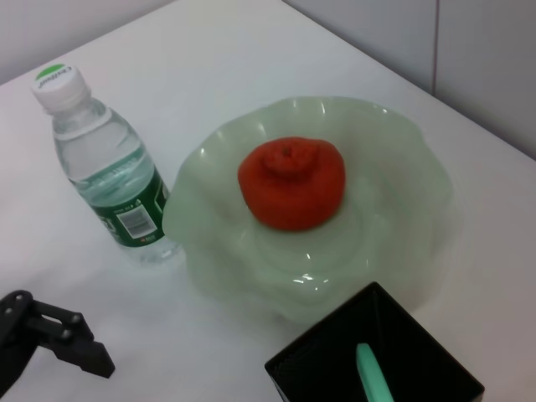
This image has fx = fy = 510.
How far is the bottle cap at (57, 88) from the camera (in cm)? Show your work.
Real span ~ 3.1 cm
Edges: (38, 100), (80, 74)
Apparent span = sqrt((80 - 38)**2 + (100 - 74)**2) = 49 px
Depth = focal length * real span / apparent span = 510 * 3.1 / 49 = 32.3 cm
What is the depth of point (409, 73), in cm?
53.6
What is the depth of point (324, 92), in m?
0.546
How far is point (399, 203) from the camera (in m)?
0.403
